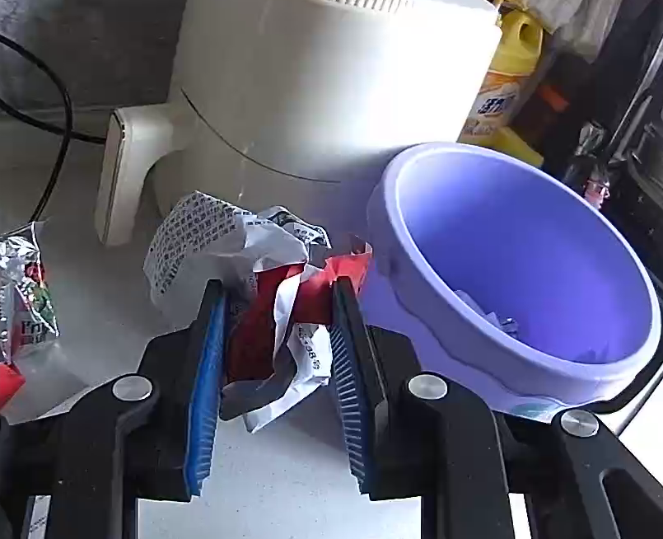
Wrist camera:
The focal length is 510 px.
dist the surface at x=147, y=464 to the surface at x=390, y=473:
37 mm
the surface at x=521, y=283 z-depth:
378 mm
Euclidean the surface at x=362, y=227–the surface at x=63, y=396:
231 mm
